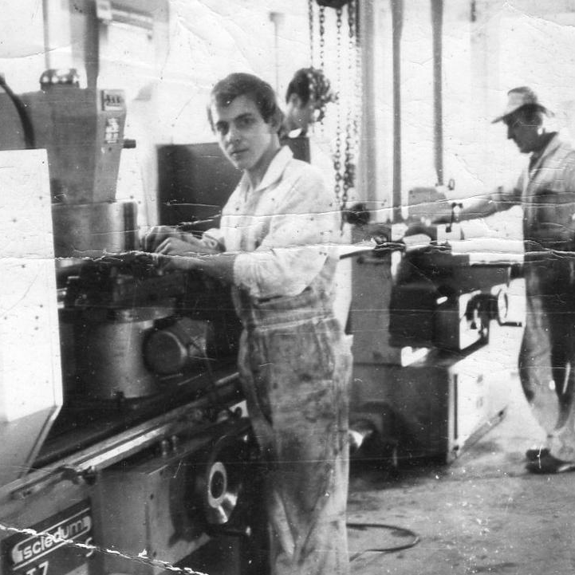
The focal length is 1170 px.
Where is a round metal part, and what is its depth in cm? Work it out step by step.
Location: (116, 353)
Endpoints: (99, 399), (133, 309)
Size in the image = √((133 − 99)² + (399 − 309)²) = 96 px
Real size ≈ 34.8 cm
Depth = focal length × real size ÷ size in the image = 1170 × 34.8 ÷ 96 = 424.1 cm
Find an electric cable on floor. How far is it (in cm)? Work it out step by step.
Location: (383, 527)
Endpoints: (347, 528), (420, 538)
Size in the image = √((420 − 347)² + (538 − 528)²) = 74 px
Real size ≈ 26.4 cm
Depth = focal length × real size ÷ size in the image = 1170 × 26.4 ÷ 74 = 417.4 cm
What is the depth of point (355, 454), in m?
4.157
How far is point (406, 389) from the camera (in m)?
4.086
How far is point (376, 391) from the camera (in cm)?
409.2
